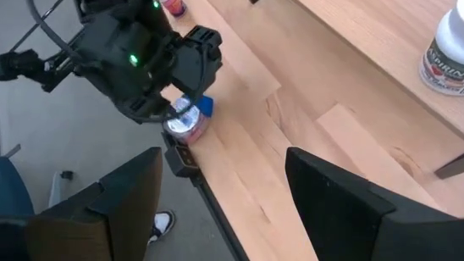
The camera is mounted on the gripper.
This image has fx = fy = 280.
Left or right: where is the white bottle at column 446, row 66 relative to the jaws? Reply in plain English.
To grasp the white bottle at column 446, row 66, the jaws have to slide right.
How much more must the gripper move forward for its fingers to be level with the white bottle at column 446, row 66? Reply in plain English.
The remaining forward travel before the fingers are even with the white bottle at column 446, row 66 is 102 mm.
